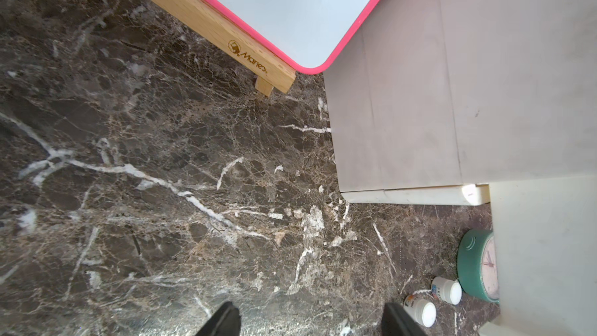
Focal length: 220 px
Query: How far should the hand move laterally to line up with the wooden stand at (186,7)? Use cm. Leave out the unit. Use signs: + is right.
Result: -9.5
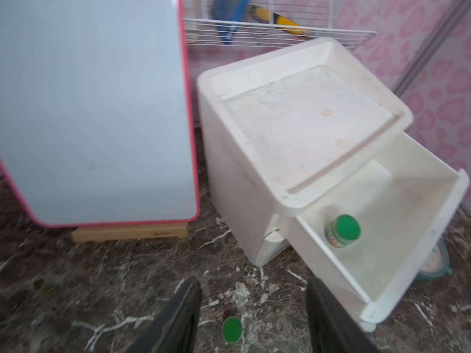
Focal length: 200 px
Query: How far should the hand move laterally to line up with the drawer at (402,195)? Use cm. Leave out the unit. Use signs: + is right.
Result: 25.7
